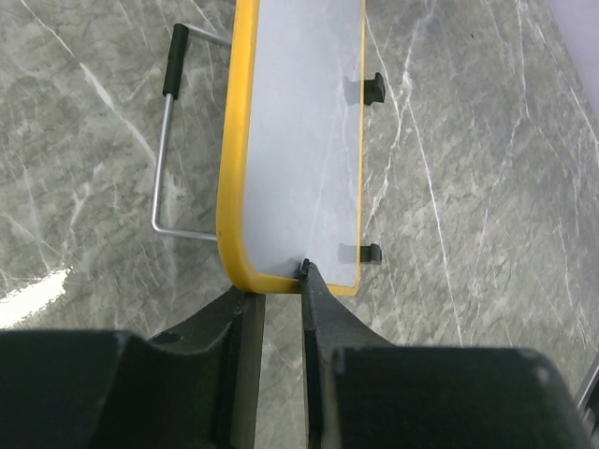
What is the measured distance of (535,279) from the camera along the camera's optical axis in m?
0.44

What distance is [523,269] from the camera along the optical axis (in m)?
0.43

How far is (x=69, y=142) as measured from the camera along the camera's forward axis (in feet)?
0.73

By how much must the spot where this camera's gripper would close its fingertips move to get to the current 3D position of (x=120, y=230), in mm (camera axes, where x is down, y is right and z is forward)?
(-15, -106, 80)

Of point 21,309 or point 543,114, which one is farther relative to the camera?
point 543,114

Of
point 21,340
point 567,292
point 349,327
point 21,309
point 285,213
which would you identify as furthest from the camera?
point 567,292

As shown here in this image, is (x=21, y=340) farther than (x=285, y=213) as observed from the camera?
No

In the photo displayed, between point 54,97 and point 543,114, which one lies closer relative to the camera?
point 54,97

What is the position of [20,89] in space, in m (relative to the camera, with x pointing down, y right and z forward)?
(-0.081, -0.164, 0.214)

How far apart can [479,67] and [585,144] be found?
0.805ft

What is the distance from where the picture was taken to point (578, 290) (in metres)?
0.48

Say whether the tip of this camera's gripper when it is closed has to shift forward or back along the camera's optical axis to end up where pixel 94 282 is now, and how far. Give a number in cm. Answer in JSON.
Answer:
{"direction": "forward", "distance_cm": 7.0}

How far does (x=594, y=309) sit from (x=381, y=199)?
0.39 m

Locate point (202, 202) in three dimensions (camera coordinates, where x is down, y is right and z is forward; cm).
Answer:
(-1.7, -6.7, 25.7)

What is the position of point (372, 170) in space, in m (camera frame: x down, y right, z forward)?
(-0.051, 0.067, 0.335)

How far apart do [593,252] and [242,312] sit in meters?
0.60

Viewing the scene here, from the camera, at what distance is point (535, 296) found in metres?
0.43

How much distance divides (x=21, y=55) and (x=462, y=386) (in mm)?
282

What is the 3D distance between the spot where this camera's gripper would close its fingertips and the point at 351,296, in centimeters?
17.0

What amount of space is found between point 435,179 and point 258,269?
1.004ft

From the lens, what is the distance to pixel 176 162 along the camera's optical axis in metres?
0.25

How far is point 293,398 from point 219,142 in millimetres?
196

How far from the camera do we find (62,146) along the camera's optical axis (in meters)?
0.22

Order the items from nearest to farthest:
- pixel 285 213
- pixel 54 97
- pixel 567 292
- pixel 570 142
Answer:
pixel 285 213, pixel 54 97, pixel 567 292, pixel 570 142

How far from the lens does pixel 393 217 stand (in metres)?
0.34

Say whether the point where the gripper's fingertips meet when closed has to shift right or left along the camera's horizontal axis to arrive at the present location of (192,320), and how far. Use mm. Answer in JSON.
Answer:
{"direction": "left", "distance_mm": 19}

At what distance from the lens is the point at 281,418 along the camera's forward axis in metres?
0.26
